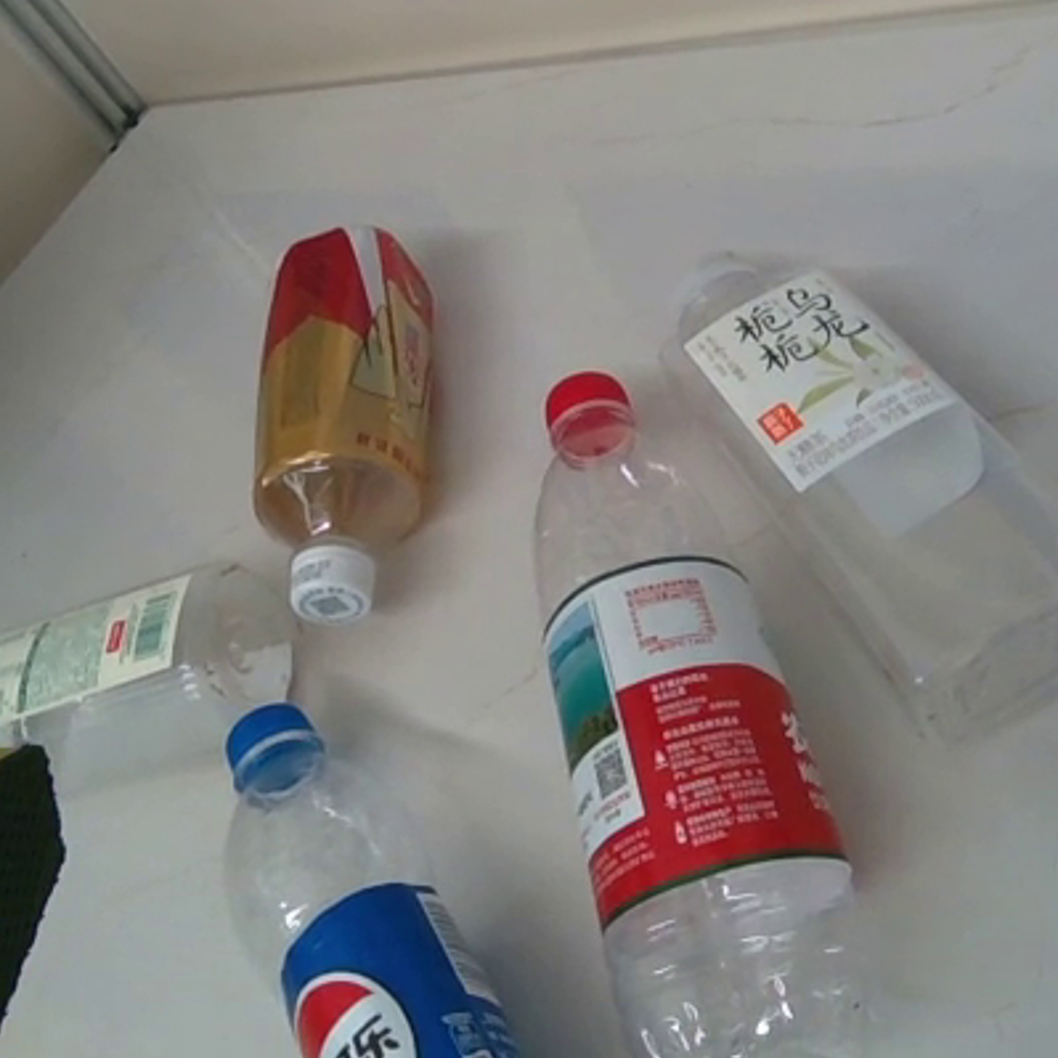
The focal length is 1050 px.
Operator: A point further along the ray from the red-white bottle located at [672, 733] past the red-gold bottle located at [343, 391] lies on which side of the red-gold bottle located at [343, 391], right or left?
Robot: Left
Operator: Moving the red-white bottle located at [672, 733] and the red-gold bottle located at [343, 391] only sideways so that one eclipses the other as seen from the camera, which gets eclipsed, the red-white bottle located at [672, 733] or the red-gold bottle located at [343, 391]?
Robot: The red-gold bottle
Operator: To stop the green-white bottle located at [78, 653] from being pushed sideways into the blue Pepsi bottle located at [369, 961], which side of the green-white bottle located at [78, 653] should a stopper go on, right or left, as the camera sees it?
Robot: Right
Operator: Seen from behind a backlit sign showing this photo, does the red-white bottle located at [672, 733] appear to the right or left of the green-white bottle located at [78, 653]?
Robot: Left
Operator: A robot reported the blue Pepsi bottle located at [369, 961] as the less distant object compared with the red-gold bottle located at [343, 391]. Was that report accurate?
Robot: Yes
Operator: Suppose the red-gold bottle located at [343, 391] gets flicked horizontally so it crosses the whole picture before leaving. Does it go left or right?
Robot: Right
